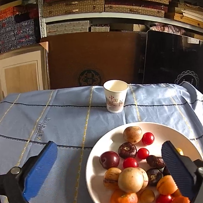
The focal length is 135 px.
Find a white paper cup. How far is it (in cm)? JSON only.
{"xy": [115, 96], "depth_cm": 37.9}
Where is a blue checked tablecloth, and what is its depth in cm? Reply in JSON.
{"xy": [34, 119], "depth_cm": 38.3}
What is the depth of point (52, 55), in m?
1.08
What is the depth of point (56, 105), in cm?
44.7
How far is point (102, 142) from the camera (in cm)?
28.7
